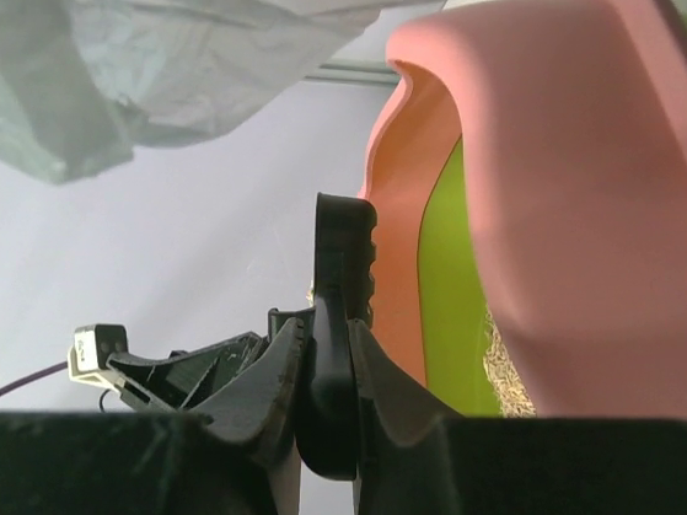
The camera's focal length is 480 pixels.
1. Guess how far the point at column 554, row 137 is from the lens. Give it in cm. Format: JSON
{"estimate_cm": 15}
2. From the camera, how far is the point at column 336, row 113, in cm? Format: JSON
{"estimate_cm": 82}
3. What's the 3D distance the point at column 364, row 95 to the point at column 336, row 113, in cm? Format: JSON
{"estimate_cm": 6}
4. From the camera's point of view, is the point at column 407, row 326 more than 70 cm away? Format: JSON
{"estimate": false}
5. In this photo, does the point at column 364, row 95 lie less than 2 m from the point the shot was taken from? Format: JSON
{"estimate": true}
